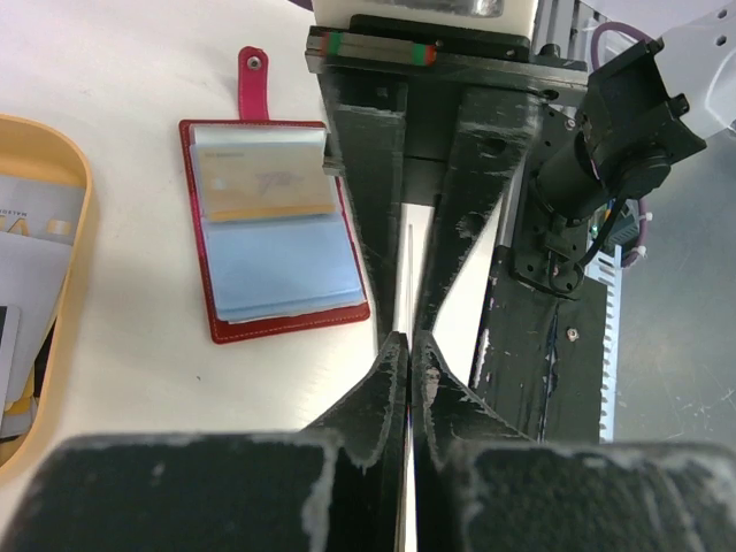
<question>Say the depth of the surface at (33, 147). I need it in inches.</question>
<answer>Approximately 11.6 inches.</answer>
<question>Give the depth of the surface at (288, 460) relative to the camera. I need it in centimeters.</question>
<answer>Approximately 3.3 centimeters.</answer>
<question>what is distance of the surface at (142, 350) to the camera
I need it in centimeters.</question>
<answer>Approximately 29.7 centimeters.</answer>
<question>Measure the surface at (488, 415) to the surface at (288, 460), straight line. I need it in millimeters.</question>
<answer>Approximately 56 millimeters.</answer>
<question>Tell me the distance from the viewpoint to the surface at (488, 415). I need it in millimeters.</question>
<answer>Approximately 82 millimeters.</answer>
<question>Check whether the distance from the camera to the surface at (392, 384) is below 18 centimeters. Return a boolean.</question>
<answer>True</answer>
